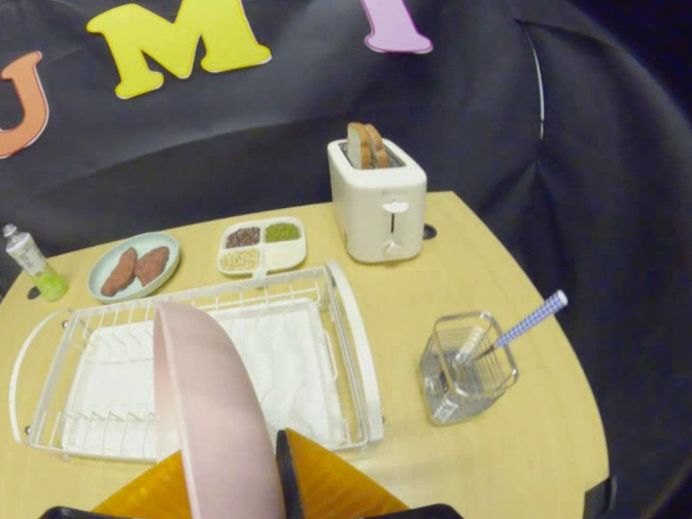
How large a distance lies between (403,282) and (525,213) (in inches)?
28.65

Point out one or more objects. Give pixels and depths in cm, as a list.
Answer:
- light wooden table [491,460]: 29.9 cm

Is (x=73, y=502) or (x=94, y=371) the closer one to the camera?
(x=73, y=502)

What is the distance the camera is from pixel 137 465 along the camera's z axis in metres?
0.267

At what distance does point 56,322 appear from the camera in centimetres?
46.2

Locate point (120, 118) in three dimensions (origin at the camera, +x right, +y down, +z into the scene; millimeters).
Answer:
(-456, -387, 548)

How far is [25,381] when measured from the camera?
343 millimetres

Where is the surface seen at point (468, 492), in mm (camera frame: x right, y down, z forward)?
(170, 285, 268)

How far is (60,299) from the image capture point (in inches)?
20.33

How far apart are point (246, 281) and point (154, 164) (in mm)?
457

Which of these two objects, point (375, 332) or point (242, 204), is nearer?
point (375, 332)

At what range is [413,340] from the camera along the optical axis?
44.8 cm

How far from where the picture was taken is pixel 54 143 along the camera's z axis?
0.506 metres

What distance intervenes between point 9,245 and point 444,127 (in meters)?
1.025

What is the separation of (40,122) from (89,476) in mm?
844

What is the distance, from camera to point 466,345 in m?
0.371

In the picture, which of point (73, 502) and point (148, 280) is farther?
point (148, 280)

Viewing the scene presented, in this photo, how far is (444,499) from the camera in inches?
10.39
